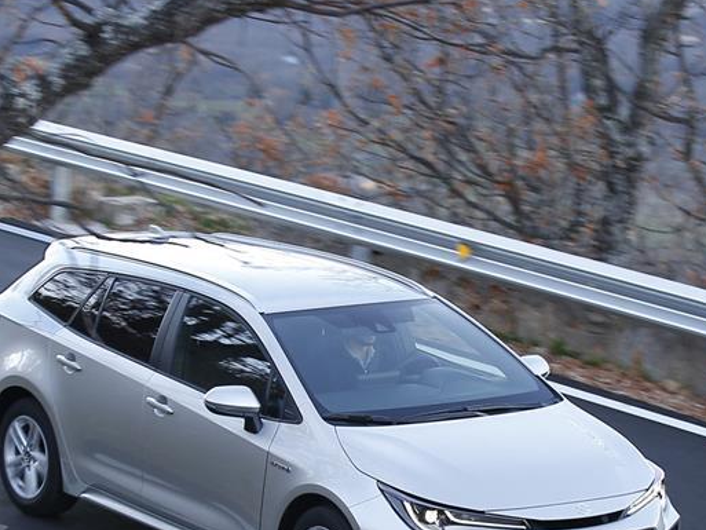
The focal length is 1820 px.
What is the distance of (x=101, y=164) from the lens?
1800 cm

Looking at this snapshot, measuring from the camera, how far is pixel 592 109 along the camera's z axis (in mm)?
20480

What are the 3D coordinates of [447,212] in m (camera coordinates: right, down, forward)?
(1.11, -0.61, 21.60)

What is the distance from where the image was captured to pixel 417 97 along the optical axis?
68.9ft

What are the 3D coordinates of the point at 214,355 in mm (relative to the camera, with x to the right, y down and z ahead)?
(-763, 499, 9958)

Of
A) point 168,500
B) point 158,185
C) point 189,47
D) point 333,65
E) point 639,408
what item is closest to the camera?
point 189,47

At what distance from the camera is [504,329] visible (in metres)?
15.4

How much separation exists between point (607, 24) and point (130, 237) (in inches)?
412

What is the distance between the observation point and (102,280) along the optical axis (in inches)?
423

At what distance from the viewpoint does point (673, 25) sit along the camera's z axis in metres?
20.1

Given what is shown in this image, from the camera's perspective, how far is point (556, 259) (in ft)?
48.6

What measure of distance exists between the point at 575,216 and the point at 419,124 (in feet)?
6.85

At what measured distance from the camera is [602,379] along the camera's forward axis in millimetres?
14627

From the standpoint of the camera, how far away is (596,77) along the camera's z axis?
20.2 m

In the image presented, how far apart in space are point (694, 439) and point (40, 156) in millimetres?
7390

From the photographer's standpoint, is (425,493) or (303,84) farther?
(303,84)

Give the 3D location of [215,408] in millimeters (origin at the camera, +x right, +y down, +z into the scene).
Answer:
(-711, 740, 9370)

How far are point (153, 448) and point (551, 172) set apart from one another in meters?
11.9

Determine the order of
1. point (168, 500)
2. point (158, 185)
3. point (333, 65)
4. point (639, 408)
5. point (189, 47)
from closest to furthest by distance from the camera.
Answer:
point (189, 47) → point (168, 500) → point (639, 408) → point (158, 185) → point (333, 65)

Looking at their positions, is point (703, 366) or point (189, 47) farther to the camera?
point (703, 366)

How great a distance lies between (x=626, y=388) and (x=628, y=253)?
5942 mm

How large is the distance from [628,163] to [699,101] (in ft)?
3.55

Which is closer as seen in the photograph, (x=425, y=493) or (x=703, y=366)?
(x=425, y=493)
